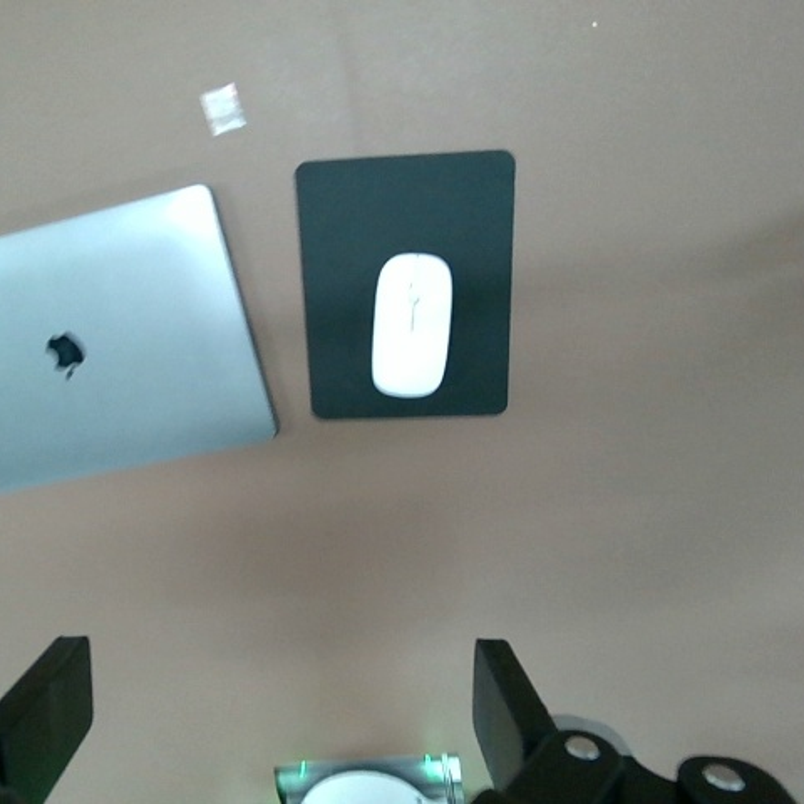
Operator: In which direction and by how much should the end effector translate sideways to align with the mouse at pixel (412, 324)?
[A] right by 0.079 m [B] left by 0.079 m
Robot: A
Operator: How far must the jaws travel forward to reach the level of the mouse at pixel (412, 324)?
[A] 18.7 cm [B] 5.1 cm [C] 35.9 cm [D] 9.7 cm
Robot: C
